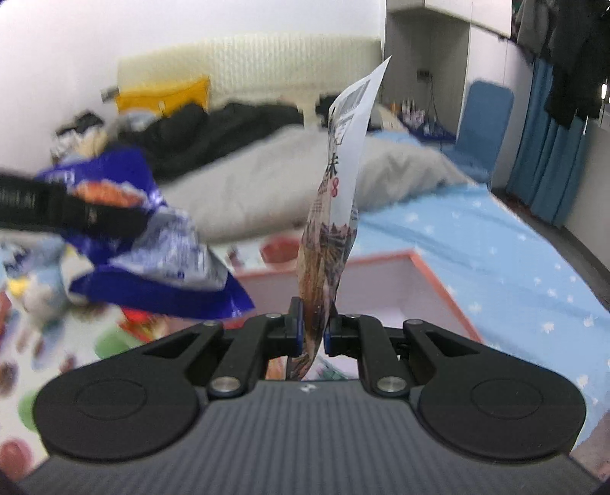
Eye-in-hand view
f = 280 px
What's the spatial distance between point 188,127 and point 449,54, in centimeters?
I'd say 173.2 cm.
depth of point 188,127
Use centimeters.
Somewhere near 77.2 cm.
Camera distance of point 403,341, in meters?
Maybe 0.084 m.
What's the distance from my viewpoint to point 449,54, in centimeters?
Maybe 145.0 cm.
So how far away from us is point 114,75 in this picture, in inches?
55.7 in from the camera.
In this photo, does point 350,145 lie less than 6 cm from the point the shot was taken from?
nope
